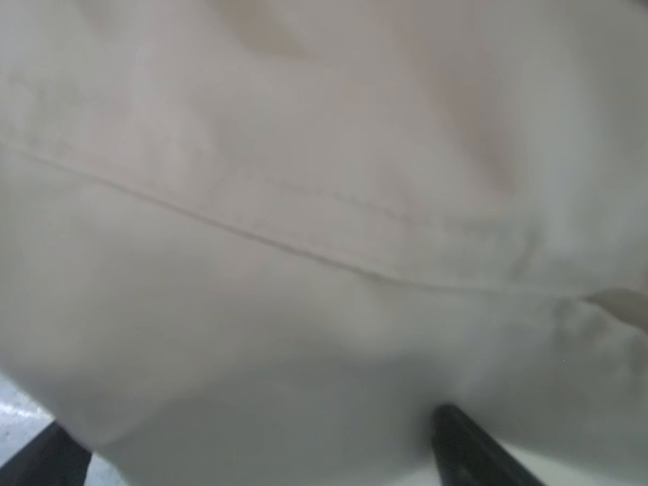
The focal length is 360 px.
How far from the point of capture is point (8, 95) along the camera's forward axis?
0.061 meters

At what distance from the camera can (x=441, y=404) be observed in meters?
0.103

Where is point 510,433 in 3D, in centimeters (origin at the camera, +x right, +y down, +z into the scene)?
(5.1, 5.0, 11.7)

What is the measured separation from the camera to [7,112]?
62 millimetres

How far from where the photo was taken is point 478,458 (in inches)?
3.33

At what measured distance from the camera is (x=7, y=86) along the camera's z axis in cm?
6.0

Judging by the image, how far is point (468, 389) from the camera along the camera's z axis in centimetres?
11.0

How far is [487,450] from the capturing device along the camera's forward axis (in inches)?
3.27

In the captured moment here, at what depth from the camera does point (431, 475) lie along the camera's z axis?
125mm

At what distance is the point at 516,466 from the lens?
0.260 feet
